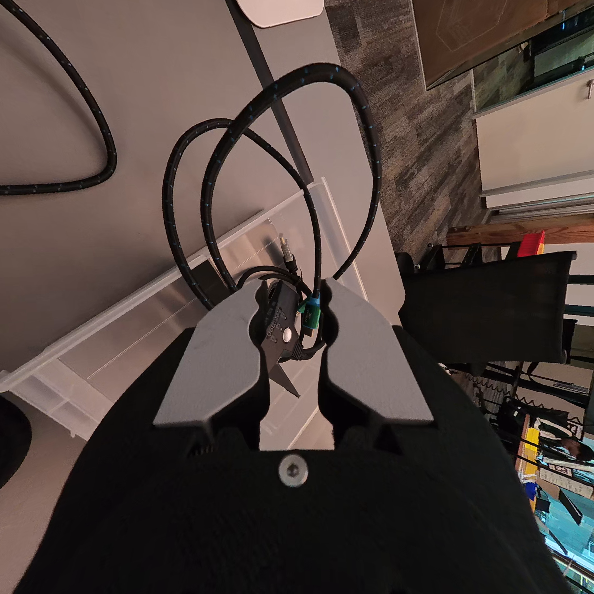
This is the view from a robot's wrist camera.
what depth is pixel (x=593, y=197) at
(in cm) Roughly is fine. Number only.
306
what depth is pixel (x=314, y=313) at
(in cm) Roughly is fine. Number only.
27
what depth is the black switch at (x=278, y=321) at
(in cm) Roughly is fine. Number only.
24
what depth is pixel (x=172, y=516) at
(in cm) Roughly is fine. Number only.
4
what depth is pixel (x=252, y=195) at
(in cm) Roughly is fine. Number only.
32
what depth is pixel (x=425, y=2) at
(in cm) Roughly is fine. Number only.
176
